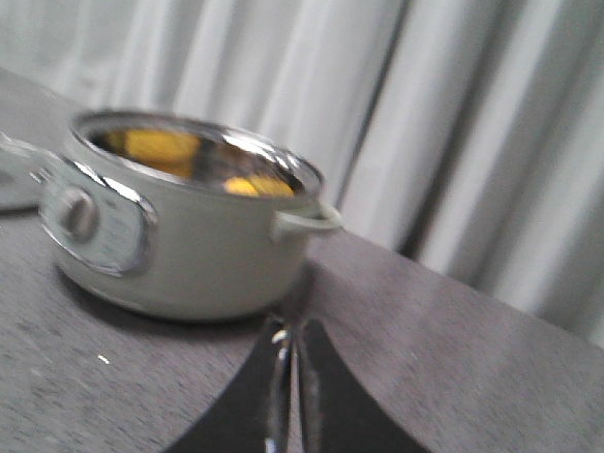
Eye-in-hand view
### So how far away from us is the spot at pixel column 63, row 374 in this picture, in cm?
35.0 cm.

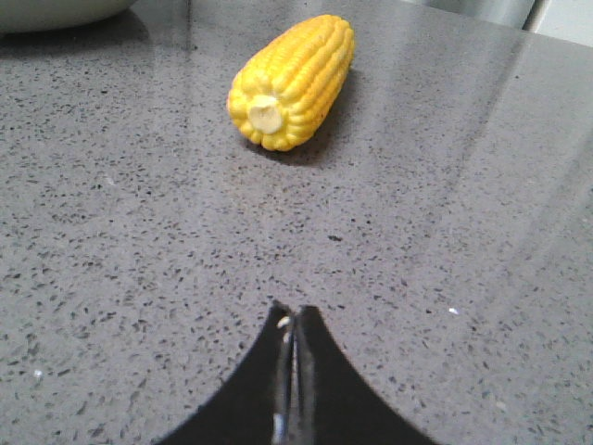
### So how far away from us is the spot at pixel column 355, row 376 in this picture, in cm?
7.4 cm.

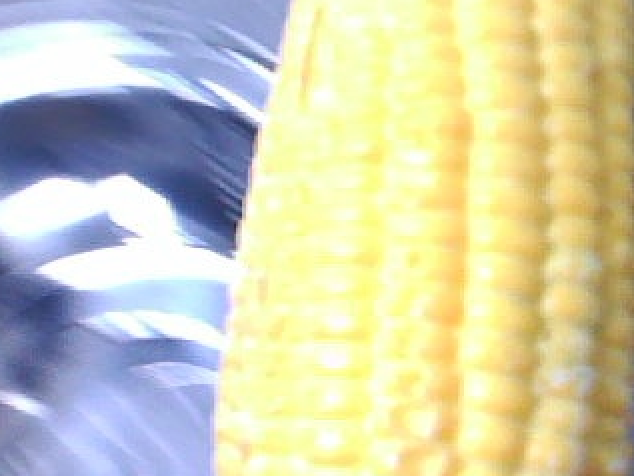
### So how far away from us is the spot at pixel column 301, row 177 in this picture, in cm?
9.4 cm.

